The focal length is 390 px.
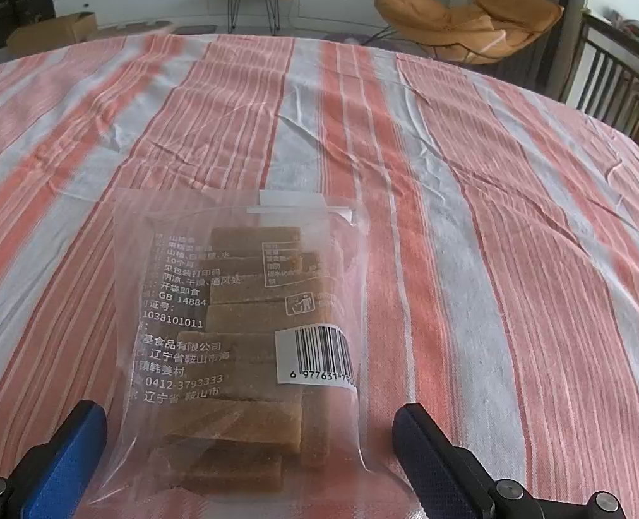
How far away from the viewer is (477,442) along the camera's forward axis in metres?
0.134

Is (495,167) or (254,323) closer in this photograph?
(254,323)

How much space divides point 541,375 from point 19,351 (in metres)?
0.235

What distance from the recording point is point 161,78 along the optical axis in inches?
12.22

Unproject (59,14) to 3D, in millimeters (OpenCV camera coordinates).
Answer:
(-1704, -1859, 1939)

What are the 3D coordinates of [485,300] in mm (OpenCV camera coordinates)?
(84, 18, 184)

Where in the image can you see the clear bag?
(244,350)

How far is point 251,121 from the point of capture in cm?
26.6

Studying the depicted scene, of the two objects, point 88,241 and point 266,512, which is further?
point 88,241

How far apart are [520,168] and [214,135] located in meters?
0.240

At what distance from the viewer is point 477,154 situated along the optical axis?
0.287 metres

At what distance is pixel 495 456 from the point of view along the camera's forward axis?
0.429 feet

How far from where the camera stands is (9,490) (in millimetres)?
53

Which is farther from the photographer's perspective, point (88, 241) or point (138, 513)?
point (88, 241)

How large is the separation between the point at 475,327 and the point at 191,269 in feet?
0.421

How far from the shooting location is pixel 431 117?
0.317 metres

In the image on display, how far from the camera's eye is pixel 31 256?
15.9 cm

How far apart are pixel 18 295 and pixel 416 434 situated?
0.177 meters
